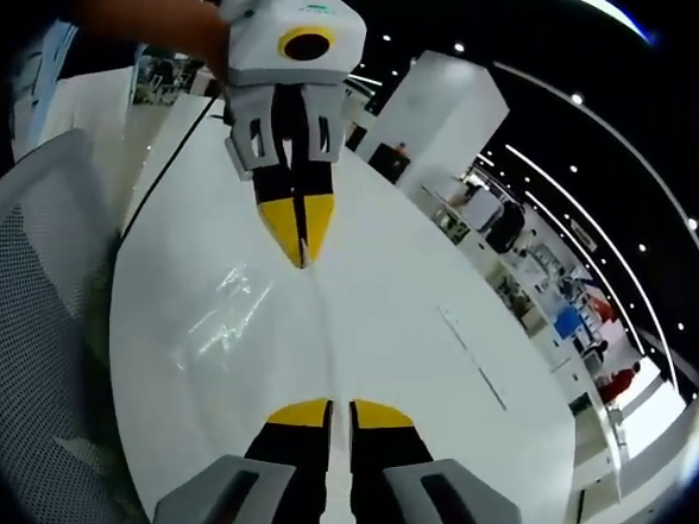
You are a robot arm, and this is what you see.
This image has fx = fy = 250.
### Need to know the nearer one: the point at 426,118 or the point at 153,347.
The point at 153,347.

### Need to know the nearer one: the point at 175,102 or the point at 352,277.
The point at 352,277.

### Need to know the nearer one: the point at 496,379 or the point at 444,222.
The point at 496,379.

